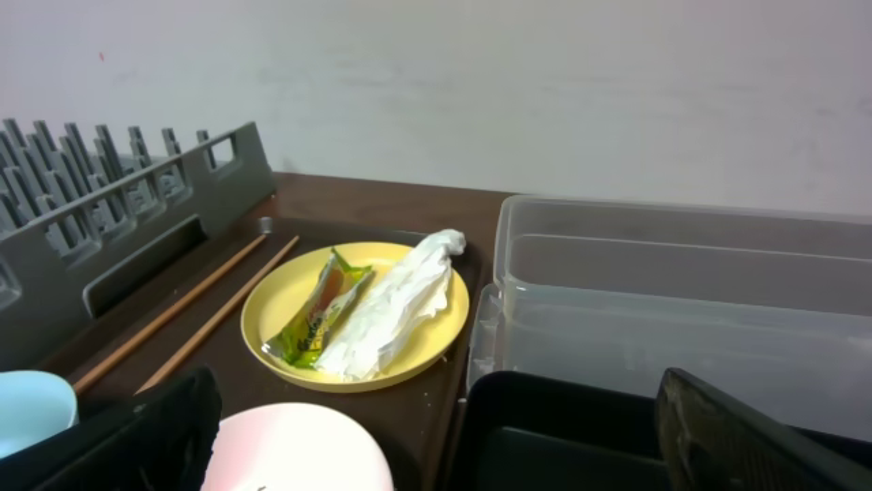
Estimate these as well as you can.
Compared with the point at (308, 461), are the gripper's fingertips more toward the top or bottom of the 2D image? Top
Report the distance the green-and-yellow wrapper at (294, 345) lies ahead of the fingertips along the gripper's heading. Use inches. ~8.0 in
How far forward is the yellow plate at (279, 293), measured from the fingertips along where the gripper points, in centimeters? ~26.9 cm
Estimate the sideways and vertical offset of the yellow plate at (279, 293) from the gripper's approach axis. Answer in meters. Left by 0.138 m and down by 0.134 m
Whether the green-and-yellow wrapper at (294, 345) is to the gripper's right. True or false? False
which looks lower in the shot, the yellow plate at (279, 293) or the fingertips The fingertips
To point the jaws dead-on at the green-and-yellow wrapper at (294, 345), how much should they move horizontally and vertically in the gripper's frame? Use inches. Left by 4.2 in and down by 5.5 in
